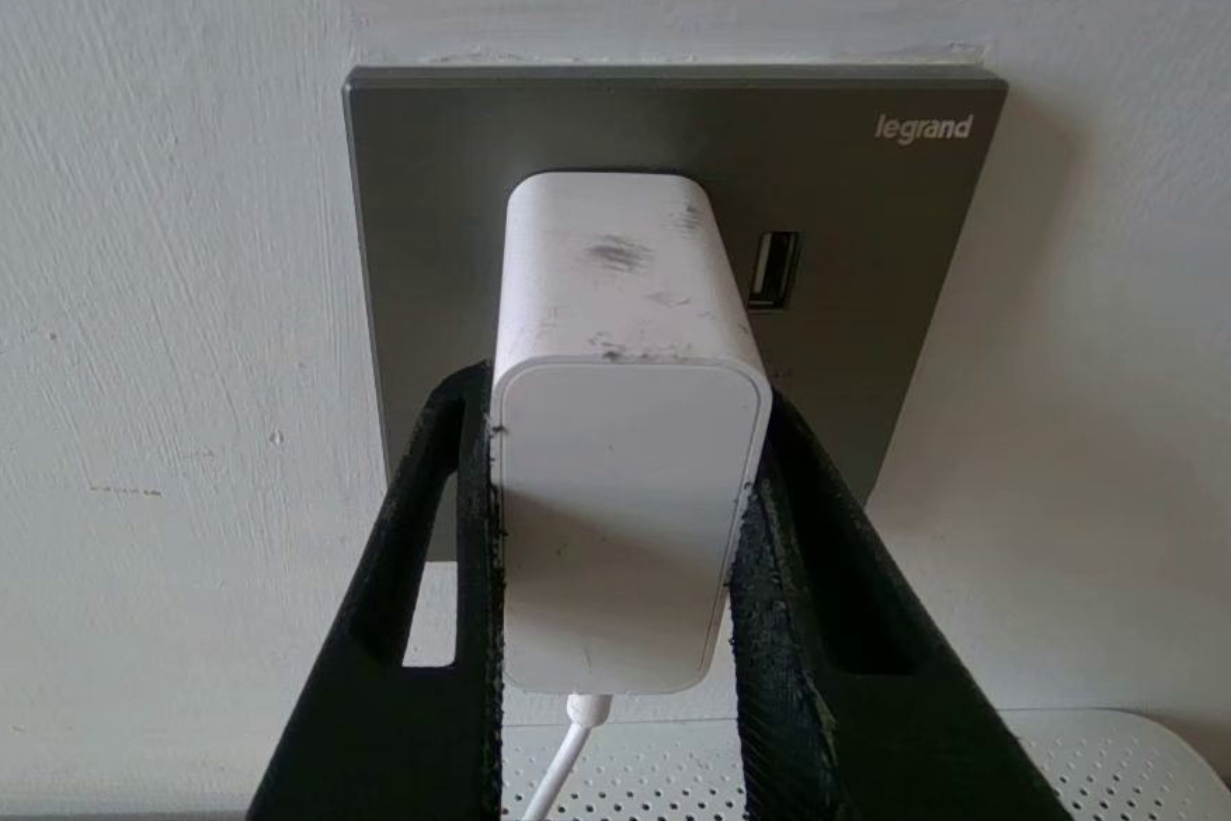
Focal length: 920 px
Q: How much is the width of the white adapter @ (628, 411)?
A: That'd be about 28 mm.
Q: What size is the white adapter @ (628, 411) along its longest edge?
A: It's about 67 mm long.
